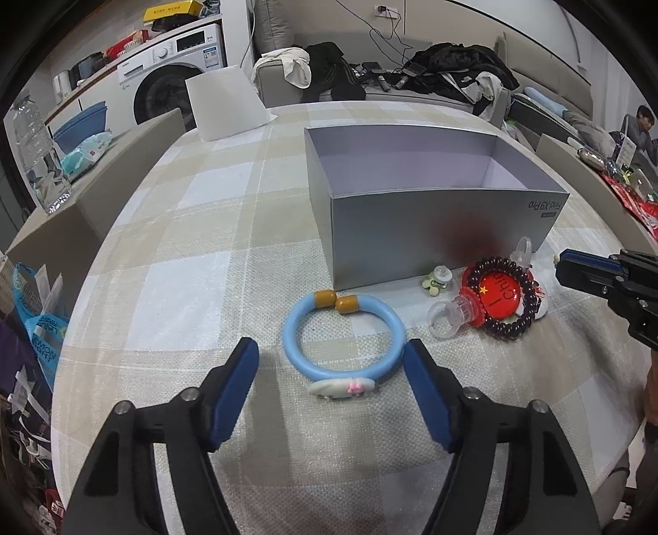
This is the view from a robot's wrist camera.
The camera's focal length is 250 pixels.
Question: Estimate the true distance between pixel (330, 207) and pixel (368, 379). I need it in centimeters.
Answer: 7.5 cm

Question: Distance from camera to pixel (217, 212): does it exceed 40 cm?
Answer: nope

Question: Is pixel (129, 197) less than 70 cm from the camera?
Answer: yep

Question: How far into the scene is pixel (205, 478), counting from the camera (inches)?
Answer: 1.6 in

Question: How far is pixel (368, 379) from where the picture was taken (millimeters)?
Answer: 101 mm

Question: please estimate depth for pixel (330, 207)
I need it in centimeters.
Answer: 10.6 cm

